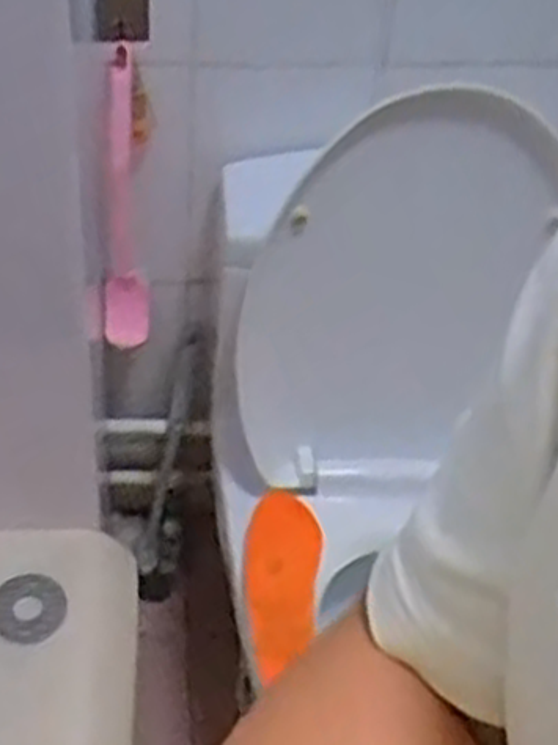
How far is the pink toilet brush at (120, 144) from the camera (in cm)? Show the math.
Edges: (126, 44), (126, 350)
True size parallel to the image plane: about 34.0 cm
Apparent size = 350 - 44 = 306 px
Focal length: about 1180 px
Distance = focal length * true size / apparent size = 1180 * 34.0 / 306 = 131.1 cm
